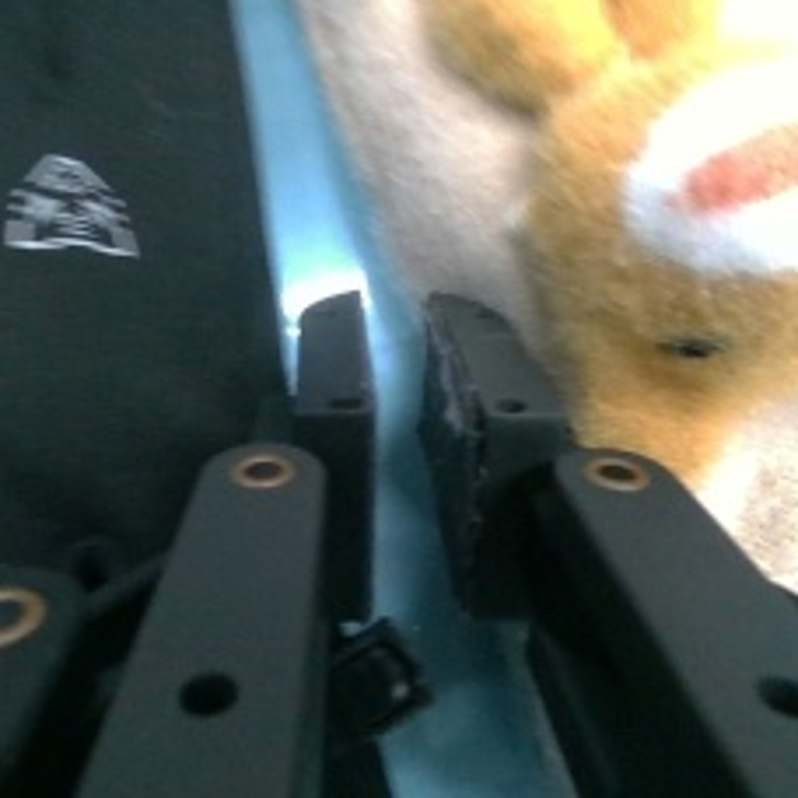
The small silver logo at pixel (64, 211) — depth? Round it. Roughly 10 centimetres.
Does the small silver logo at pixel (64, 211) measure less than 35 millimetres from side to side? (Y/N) Y.
